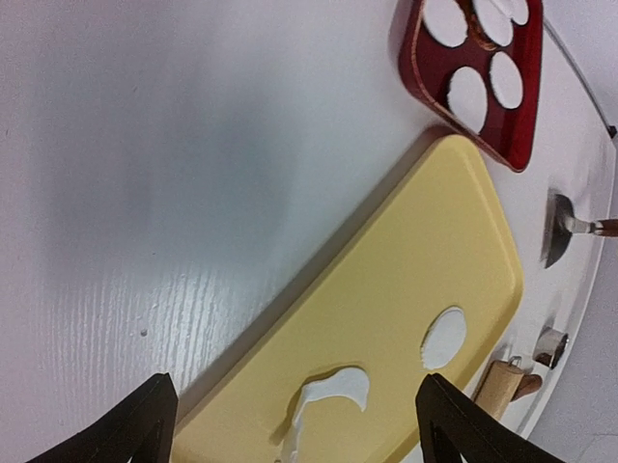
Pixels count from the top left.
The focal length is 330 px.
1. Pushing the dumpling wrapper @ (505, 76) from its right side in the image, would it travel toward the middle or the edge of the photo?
The middle.
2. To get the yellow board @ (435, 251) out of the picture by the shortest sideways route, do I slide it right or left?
Right.
